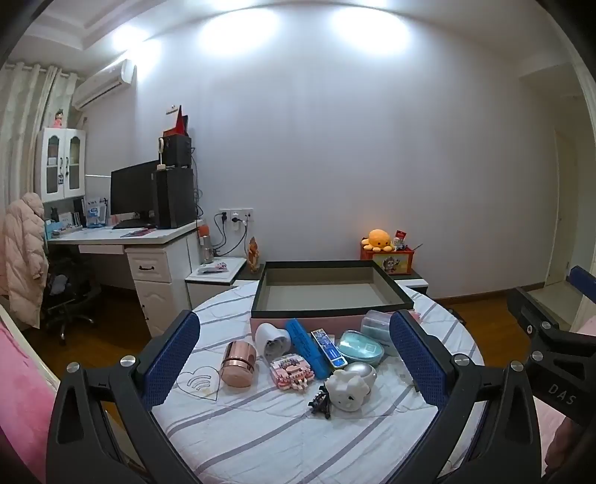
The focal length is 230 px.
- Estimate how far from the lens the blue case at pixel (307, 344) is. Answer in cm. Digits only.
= 30.7
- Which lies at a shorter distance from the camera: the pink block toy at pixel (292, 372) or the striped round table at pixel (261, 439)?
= striped round table
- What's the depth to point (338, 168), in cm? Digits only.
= 143.2
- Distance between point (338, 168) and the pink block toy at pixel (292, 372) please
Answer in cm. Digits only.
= 137.9
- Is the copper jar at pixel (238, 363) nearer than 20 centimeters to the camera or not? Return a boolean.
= false
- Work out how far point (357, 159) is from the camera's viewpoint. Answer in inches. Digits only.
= 55.5
